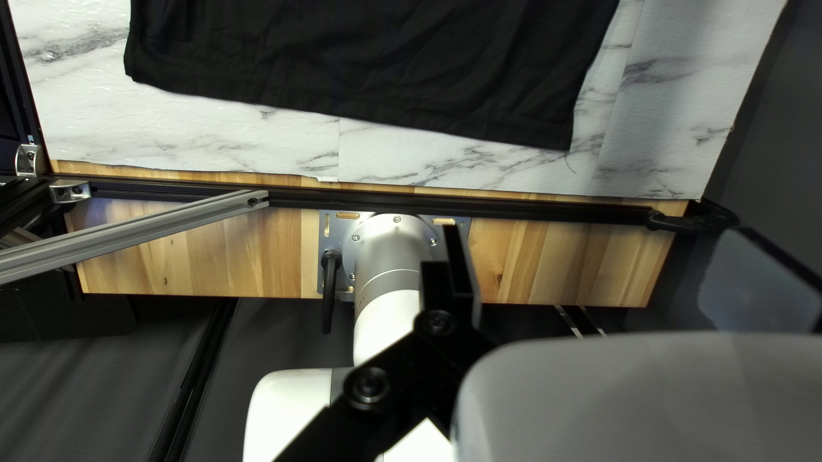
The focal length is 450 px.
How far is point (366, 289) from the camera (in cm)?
44.8
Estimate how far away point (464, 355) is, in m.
0.096
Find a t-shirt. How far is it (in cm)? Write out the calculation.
Position in the image: (463, 68)
Opposite edges: (128, 74), (584, 74)
Size in pixels = 584 - 128 = 456 px
Physical size ≈ 47.0 cm
Depth = focal length * physical size / size in pixels = 450 * 47.0 / 456 = 46.4 cm
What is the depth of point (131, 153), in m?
0.489
